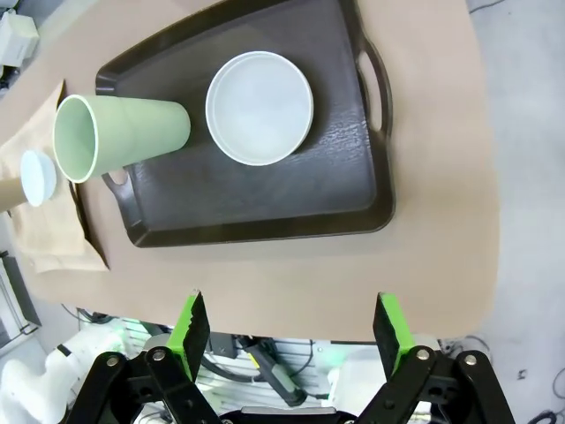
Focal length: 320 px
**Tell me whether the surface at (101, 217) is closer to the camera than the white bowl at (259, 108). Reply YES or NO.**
NO.

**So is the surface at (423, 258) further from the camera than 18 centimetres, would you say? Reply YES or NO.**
YES.

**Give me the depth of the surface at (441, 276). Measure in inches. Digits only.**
13.4

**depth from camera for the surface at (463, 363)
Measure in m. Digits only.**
0.087

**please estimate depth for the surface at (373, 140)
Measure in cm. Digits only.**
31.7

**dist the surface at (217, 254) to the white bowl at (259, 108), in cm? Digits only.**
21.0

